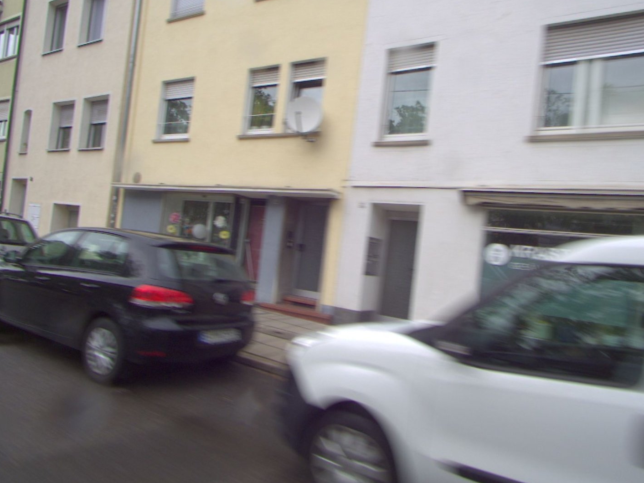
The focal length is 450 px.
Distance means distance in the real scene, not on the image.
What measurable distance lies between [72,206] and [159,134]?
4.46 meters

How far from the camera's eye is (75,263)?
16.8 ft

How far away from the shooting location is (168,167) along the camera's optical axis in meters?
11.7

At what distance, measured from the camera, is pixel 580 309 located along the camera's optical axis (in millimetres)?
2084

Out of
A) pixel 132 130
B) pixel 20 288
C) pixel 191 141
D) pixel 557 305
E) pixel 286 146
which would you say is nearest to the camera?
pixel 557 305

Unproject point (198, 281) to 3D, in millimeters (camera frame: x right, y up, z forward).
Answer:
(-1275, -406, 4710)

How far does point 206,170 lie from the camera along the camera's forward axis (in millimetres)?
10903

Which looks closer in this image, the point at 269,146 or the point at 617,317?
the point at 617,317

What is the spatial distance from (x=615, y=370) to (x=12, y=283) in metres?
6.19

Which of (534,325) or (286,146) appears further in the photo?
(286,146)

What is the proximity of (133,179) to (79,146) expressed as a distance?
2770 mm

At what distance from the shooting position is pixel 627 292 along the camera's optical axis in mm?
1897

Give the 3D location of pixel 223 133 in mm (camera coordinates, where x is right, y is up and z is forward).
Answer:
(-2303, 2417, 10719)

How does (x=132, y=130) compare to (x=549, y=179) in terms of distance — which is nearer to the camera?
(x=549, y=179)

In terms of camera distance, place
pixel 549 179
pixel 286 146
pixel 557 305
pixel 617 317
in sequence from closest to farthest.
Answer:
pixel 617 317 < pixel 557 305 < pixel 549 179 < pixel 286 146

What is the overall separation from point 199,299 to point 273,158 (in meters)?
5.75

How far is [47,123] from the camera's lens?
48.7ft

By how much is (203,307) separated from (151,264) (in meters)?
0.64

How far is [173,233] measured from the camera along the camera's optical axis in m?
11.4

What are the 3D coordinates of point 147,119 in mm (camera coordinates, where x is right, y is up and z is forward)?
(-4587, 3103, 12237)

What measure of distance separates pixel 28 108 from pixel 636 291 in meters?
18.3

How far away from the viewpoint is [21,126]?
51.9 ft

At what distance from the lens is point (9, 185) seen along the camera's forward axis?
15.9 meters
